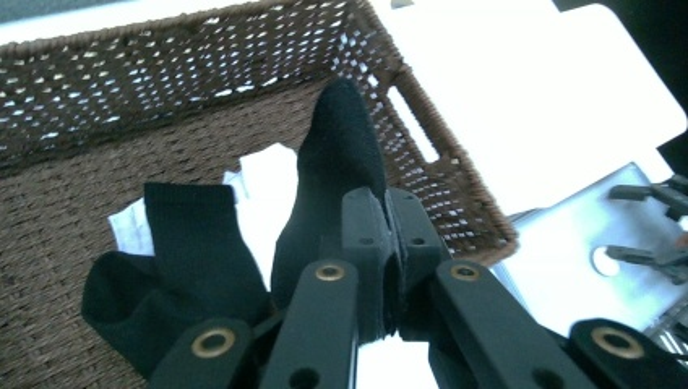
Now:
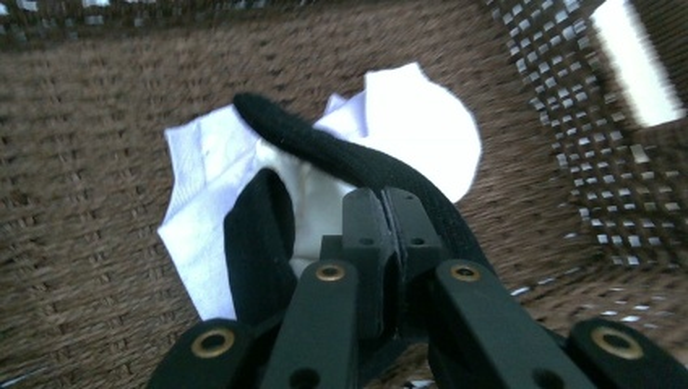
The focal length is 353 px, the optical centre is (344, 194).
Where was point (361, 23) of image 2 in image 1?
[243, 115]
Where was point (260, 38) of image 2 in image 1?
[170, 139]
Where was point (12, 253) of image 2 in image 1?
[7, 319]
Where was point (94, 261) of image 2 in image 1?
[66, 315]
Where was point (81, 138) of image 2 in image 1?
[48, 232]
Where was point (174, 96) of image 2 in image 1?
[112, 191]
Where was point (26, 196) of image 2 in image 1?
[13, 278]
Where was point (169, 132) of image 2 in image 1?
[111, 216]
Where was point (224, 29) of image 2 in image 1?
[144, 138]
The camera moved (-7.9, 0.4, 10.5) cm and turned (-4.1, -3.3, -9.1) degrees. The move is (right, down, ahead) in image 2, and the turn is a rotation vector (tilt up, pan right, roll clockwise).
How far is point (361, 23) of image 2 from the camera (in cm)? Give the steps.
Same point in image 1: (243, 115)
Lens distortion: small
With the camera's turn undone = (243, 115) rotated by (4.1, 3.3, 9.1) degrees = (279, 76)
Shift in x = 279 - 361 = -82 px
Pixels from centre = 279 - 344 = -65 px
Depth = (focal length * move right - pixels from centre * move ahead) / shift = (353 * (-7.9) - (-65) * 10.5) / (-82) = (-2788.7 - (-682.5)) / (-82) = -2106.2 / (-82) = 25.7 cm
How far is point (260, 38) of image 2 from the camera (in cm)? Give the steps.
Same point in image 1: (170, 139)
Lens distortion: small
With the camera's turn undone = (170, 139) rotated by (4.1, 3.3, 9.1) degrees = (205, 89)
Shift in x = 205 - 260 = -55 px
Pixels from centre = 205 - 344 = -139 px
Depth = (focal length * move right - pixels from centre * move ahead) / shift = (353 * (-7.9) - (-139) * 10.5) / (-55) = (-2788.7 - (-1459.5)) / (-55) = -1329.2 / (-55) = 24.2 cm
